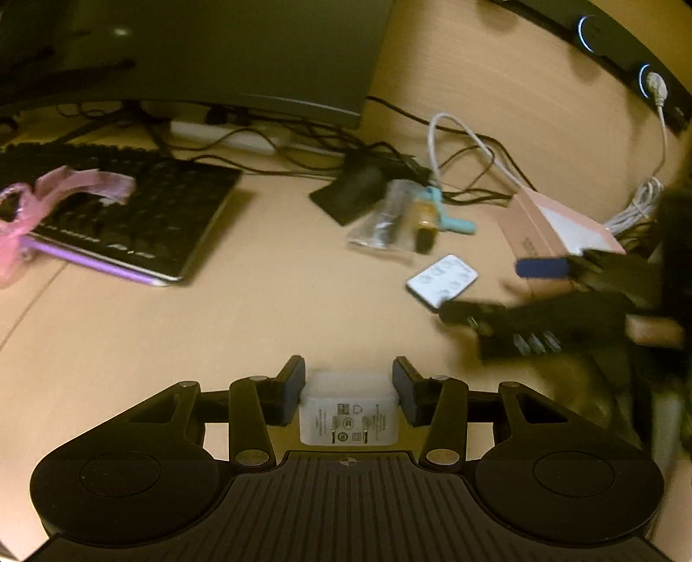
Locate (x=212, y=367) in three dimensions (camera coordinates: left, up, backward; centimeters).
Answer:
(8.4, -5.1, -18.6)

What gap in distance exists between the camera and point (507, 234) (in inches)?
15.64

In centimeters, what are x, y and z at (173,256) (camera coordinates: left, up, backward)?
(12.8, 2.2, -21.6)

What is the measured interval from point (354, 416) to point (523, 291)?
282mm

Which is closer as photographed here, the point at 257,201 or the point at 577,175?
the point at 257,201

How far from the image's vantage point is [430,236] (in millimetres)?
316

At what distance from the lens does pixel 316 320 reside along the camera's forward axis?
0.767ft

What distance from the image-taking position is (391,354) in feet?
0.743

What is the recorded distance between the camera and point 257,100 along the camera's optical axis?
282 mm

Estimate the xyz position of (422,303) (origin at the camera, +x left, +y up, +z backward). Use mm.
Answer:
(-65, -15, -270)

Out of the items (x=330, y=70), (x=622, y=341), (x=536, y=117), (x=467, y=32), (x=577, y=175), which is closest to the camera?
(x=622, y=341)

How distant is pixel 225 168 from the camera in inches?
11.13

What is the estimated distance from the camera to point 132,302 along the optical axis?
0.202 meters

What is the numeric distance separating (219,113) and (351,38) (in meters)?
0.238

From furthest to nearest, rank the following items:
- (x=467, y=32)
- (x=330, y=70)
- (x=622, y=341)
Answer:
(x=467, y=32) → (x=330, y=70) → (x=622, y=341)

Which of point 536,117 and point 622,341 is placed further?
point 536,117

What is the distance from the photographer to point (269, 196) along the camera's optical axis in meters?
0.336

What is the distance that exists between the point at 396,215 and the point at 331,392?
0.215 metres

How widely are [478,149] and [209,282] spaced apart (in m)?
0.405

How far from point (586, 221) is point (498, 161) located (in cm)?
17.0

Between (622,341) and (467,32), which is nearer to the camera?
(622,341)

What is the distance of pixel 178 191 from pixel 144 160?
67 mm

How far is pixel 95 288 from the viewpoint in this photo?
0.660ft
